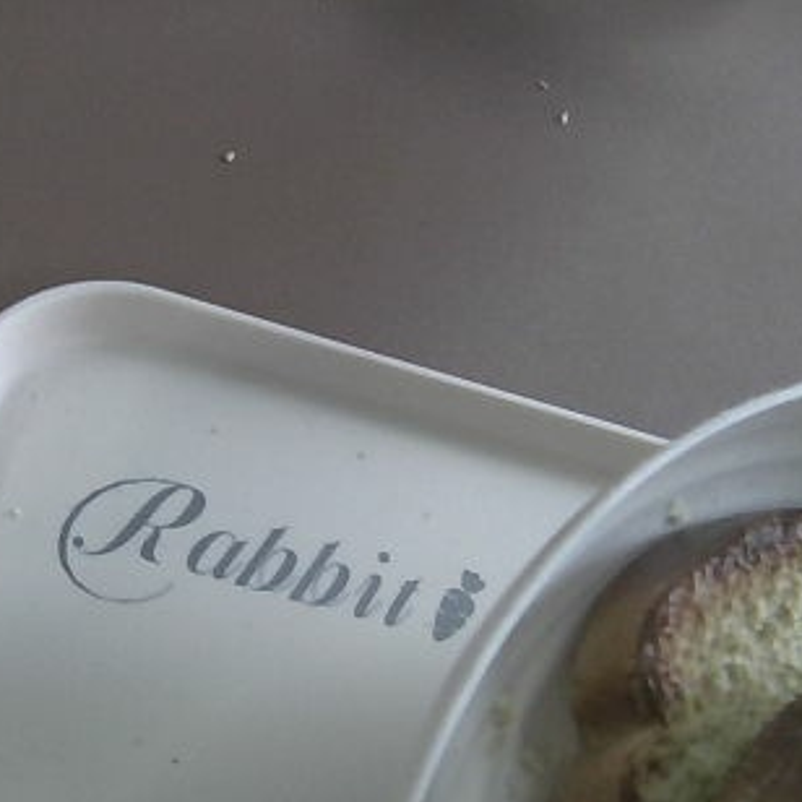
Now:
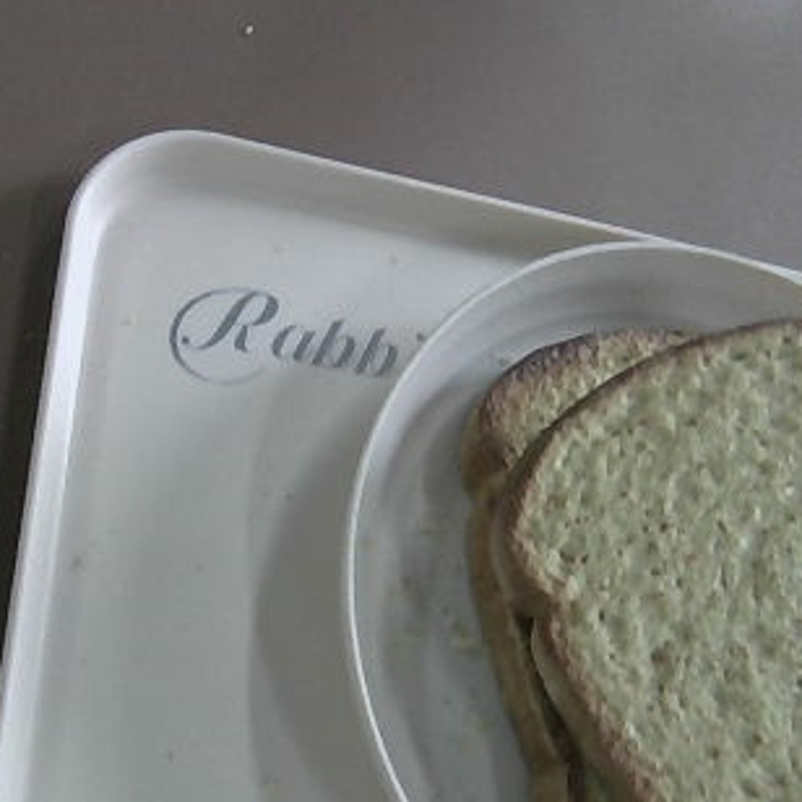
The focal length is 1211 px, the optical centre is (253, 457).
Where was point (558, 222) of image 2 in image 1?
[580, 424]
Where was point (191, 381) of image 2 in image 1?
[78, 596]
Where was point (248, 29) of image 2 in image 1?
[226, 157]
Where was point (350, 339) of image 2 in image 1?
[290, 554]
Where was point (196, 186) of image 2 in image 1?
[124, 348]
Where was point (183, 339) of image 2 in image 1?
[76, 541]
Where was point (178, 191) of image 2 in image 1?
[99, 352]
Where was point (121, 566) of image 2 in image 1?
out of view
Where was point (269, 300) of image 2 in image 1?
[194, 496]
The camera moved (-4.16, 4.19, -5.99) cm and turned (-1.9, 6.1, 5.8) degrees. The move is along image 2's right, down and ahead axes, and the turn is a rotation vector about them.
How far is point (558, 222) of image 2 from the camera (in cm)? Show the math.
In image 1: (580, 424)
Lens distortion: small
Without the rotation = (580, 424) rotated by (1.9, -6.1, -5.8) degrees = (439, 359)
Parallax in y = 359 - 222 = 137 px
Pixels from centre = 359 - 457 = -98 px
Depth = (focal length * move down - pixels from centre * move ahead) / parallax = (1211 * 4.19 - (-98) * (-5.99)) / 137 = (5074.09 - 587.02) / 137 = 4487.07 / 137 = 32.8 cm
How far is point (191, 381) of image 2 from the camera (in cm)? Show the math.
In image 1: (78, 596)
Lens distortion: small
Without the rotation = (78, 596) rotated by (1.9, -6.1, -5.8) degrees = (-42, 582)
Parallax in x = -42 - 191 = -233 px
Pixels from centre = -42 - 253 = -295 px
Depth = (focal length * move right - pixels from centre * move ahead) / parallax = (1211 * (-4.16) - (-295) * (-5.99)) / (-233) = (-5037.76 - 1767.05) / (-233) = -6804.81 / (-233) = 29.2 cm
